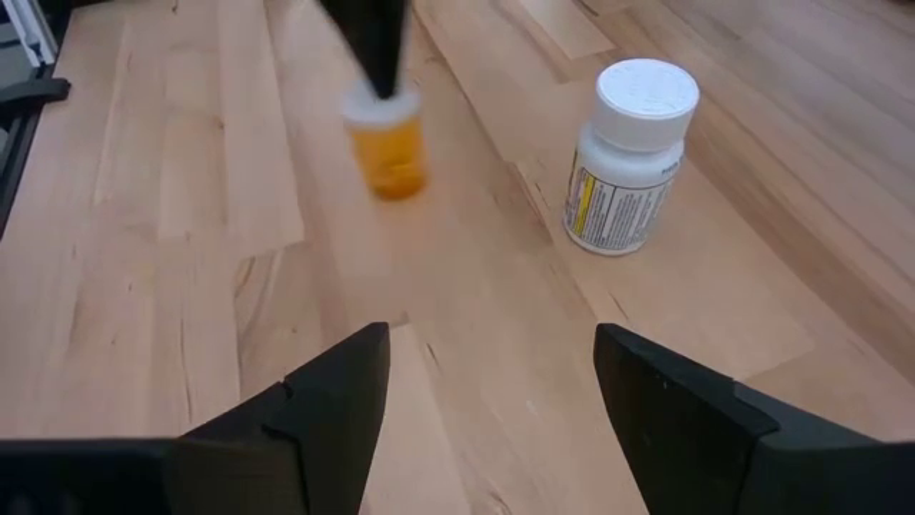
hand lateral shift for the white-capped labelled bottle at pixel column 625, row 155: 66 mm to the right
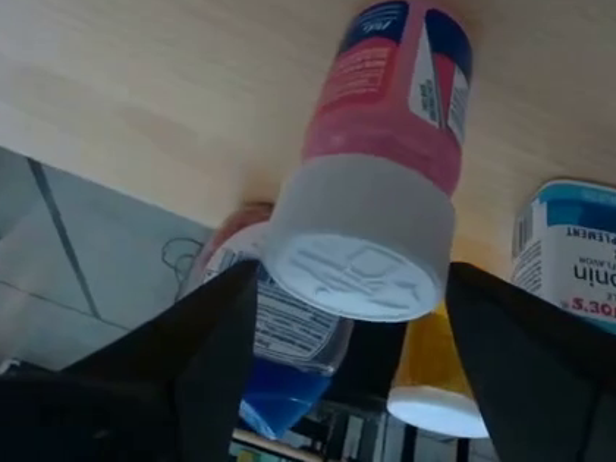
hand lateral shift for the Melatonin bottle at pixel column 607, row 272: 73 mm to the right
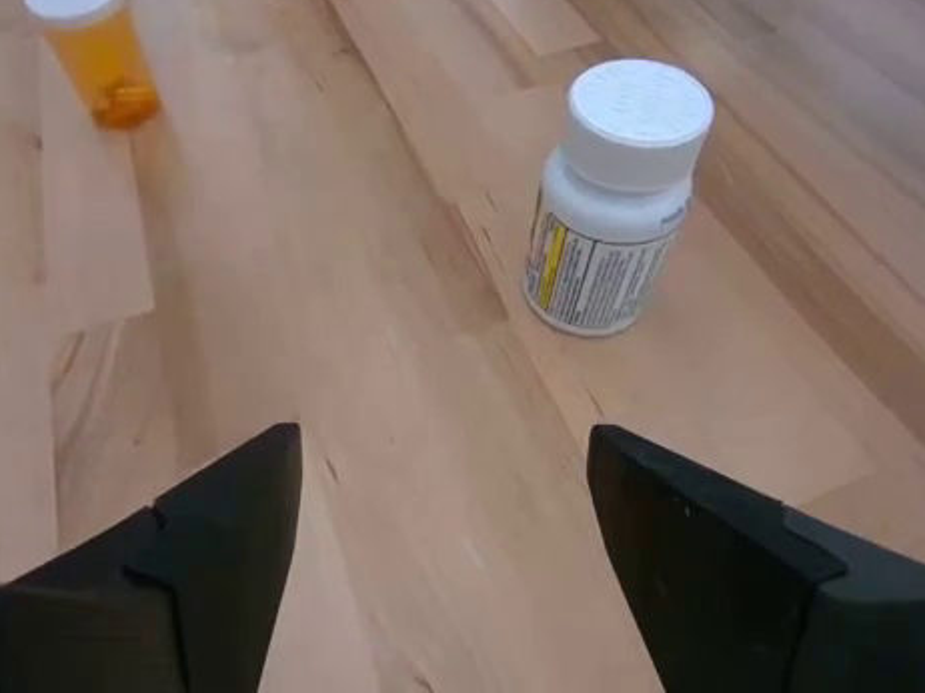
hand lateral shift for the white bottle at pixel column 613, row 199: 59 mm to the right
